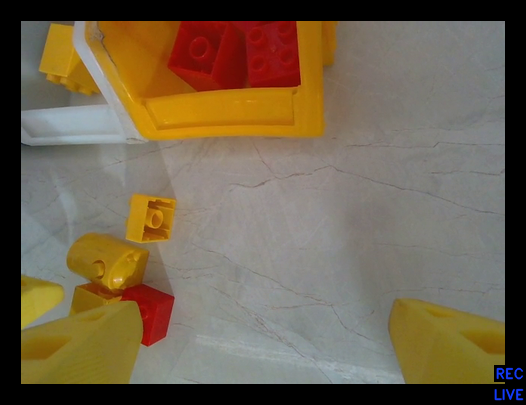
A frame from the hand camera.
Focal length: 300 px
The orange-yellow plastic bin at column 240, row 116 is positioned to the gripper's left.
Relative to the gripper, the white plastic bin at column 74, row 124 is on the left.
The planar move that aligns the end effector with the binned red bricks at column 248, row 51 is 0.8 centimetres to the left and 7.6 centimetres up.
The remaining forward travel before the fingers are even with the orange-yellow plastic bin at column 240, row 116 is 10.5 centimetres.
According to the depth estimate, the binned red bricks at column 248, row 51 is 16.5 centimetres from the camera.
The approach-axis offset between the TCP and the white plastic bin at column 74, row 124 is 14.3 centimetres.
